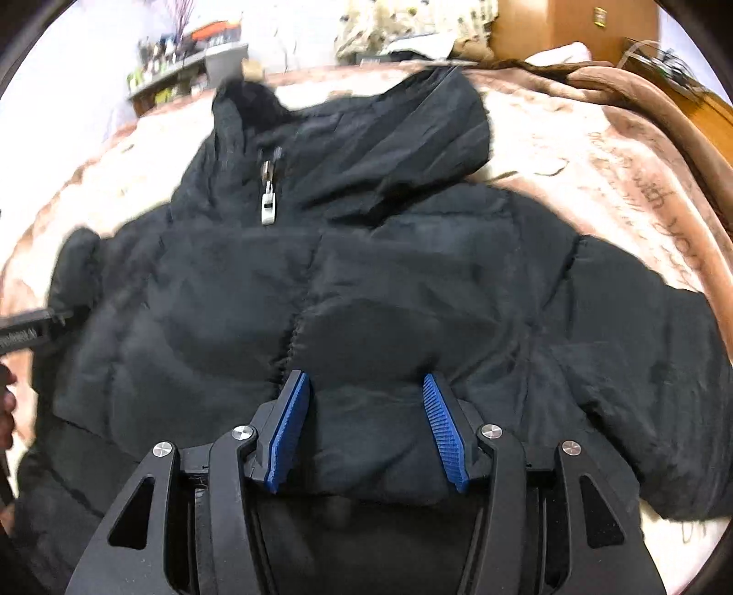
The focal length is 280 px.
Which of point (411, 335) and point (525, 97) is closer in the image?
point (411, 335)

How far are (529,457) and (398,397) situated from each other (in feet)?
0.191

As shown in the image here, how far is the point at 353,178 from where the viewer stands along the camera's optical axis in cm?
17.3

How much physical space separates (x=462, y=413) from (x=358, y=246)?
0.319 feet

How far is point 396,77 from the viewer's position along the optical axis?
1.796ft

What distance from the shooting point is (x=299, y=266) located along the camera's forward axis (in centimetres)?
14.1

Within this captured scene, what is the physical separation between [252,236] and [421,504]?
153 mm

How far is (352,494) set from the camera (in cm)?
8.4

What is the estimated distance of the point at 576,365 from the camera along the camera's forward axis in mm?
107

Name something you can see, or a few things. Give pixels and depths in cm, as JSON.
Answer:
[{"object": "black puffer jacket", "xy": [367, 284], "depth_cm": 12.8}]

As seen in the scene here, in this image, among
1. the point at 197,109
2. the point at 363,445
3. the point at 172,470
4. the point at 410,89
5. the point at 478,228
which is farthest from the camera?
the point at 197,109

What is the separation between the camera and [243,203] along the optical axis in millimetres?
183

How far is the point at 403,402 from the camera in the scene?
108mm

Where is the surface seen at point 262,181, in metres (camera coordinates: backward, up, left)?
(-0.184, 0.092, 0.076)

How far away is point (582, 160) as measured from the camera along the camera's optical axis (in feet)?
0.907

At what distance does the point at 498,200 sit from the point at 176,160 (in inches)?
19.48

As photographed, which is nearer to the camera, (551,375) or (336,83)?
(551,375)

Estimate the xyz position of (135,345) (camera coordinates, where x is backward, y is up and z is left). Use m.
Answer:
(-0.104, -0.019, 0.113)
